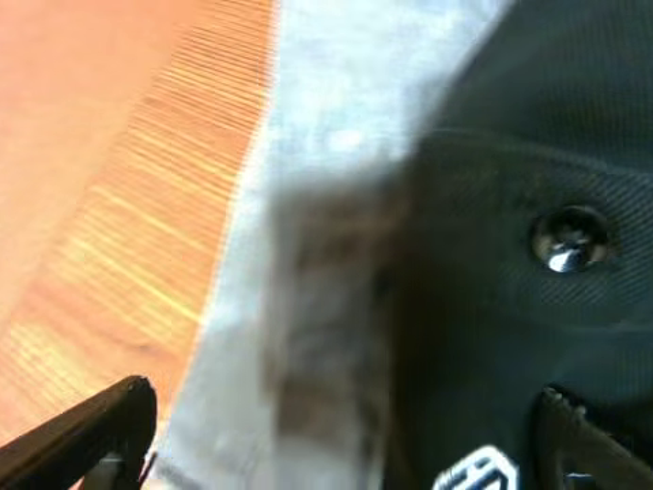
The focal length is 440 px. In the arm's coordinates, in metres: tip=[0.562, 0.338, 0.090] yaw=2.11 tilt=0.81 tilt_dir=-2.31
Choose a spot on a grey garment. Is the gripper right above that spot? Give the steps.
Grey garment: pixel (250, 430)
Spot straight below the gripper: (409, 395)
Error right in the picture ≈ -0.051 m
Error up in the picture ≈ -0.013 m
Picture right, in the arm's axes = (cos(yaw), sin(yaw)) = (cos(2.11), sin(2.11)) = (-0.513, 0.858)
Picture up, in the arm's axes = (-sin(yaw), cos(yaw)) = (-0.858, -0.513)
Move = error right × picture right + error up × picture up = -0.051 × (-0.513, 0.858) + (-0.013) × (-0.858, -0.513) = (0.037, -0.037) m
Goal = tip + move = (0.562, 0.338) + (0.037, -0.037) = (0.599, 0.301) m
Distance to move = √(0.037² + (-0.037)²) = 0.052 m
Lined up (within 0.02 m)? 0.052 ≥ 0.02, so no
